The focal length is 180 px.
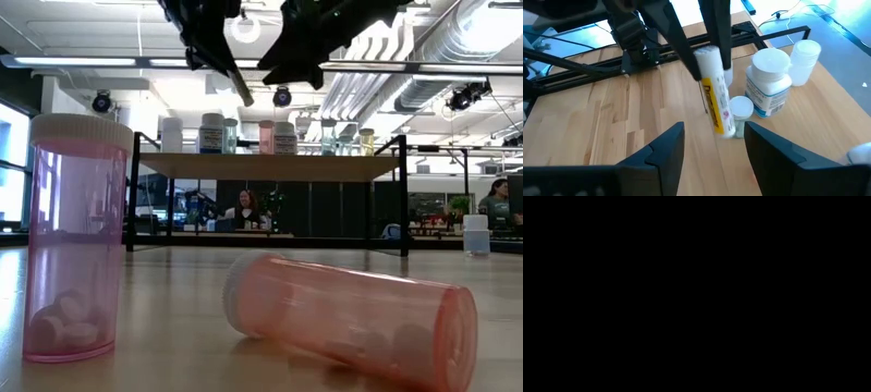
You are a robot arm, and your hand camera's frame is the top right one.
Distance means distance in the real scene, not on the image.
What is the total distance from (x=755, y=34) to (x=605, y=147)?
53.3 centimetres

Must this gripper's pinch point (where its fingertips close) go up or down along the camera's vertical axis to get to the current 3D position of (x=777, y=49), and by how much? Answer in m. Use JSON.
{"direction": "up", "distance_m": 0.073}

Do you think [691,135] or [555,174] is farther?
[691,135]

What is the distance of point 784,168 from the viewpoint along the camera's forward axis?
2.57 inches

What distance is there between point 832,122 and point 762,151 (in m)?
0.200

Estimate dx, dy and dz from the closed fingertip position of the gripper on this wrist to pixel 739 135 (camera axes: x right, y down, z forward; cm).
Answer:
(4.0, 2.9, 11.8)

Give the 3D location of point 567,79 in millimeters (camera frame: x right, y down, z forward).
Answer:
(-448, -62, 586)

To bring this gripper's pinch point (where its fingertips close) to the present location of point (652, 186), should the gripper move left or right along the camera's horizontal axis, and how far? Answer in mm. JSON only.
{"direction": "left", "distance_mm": 25}

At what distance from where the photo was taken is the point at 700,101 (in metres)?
0.456

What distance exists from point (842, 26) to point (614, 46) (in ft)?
7.059

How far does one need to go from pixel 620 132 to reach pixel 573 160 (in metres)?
0.122

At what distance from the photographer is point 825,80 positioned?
0.861ft

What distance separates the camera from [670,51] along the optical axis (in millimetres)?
586

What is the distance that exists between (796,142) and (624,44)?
47.4cm

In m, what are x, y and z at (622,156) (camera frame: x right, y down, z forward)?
(-0.178, 0.133, 0.400)

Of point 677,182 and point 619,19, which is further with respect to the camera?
point 619,19

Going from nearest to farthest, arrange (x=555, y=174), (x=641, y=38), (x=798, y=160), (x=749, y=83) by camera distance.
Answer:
(x=555, y=174) → (x=798, y=160) → (x=749, y=83) → (x=641, y=38)

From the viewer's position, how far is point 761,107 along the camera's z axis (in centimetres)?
22.4

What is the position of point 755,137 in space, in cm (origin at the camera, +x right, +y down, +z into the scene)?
(2.8, 2.0, 8.8)

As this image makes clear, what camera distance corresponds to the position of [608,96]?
1.712 ft

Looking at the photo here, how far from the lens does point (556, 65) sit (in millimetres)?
496

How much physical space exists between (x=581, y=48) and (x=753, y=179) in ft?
2.571

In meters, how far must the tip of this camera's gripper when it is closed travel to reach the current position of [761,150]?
0.033

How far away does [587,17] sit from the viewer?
2.493 ft

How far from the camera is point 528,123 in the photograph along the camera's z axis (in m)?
0.505

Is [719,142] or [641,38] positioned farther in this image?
[641,38]

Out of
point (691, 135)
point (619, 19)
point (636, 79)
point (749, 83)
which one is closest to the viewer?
point (749, 83)
